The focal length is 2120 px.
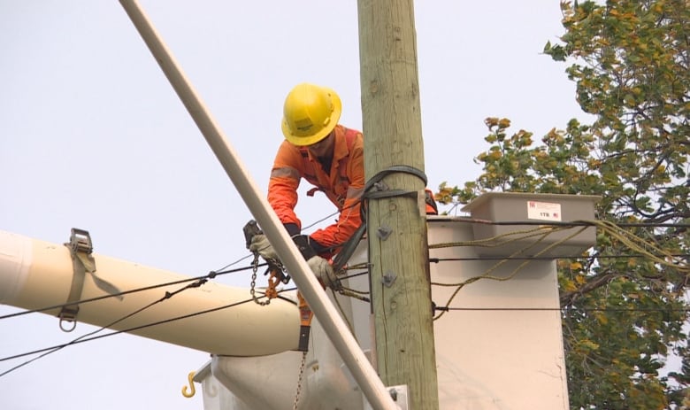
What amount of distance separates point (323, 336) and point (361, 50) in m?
3.08

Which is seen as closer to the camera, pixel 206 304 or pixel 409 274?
pixel 409 274

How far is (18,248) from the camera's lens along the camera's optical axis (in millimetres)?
12613

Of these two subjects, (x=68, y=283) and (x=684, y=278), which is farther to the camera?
(x=684, y=278)

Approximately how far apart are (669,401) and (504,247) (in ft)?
29.8

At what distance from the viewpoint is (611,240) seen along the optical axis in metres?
22.2

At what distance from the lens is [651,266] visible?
72.7 feet

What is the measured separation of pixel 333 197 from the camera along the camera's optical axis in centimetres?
1505

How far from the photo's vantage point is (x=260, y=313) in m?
14.1

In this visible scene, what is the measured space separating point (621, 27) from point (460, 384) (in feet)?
37.6

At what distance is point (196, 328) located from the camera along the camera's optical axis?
1369 centimetres

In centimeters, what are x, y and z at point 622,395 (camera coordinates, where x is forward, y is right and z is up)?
(2216, 290, -199)

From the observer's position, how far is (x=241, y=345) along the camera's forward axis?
14.2 m

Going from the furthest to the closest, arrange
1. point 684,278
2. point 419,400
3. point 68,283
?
point 684,278
point 68,283
point 419,400

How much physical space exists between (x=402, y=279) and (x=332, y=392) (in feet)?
10.9

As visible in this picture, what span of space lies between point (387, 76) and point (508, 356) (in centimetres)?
274

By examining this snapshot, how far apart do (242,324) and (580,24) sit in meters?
11.4

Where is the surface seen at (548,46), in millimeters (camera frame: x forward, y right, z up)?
(25160, 2423, 1882)

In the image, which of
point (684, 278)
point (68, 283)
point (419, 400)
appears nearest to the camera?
point (419, 400)

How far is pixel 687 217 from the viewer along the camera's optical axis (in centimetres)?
2366

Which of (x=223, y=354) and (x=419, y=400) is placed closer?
(x=419, y=400)

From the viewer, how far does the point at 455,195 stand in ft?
82.5

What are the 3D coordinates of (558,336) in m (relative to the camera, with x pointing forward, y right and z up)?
(13.98, 1.41, -0.87)
